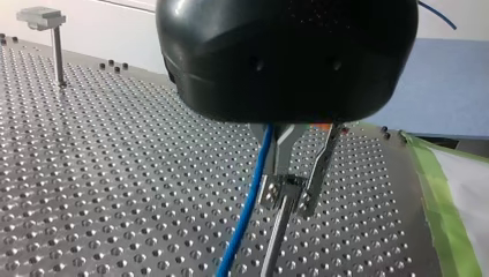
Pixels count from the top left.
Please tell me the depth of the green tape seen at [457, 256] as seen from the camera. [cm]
approximately 35.3 cm
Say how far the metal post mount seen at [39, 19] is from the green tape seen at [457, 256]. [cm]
approximately 56.9 cm
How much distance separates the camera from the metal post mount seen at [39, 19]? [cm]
approximately 46.0 cm
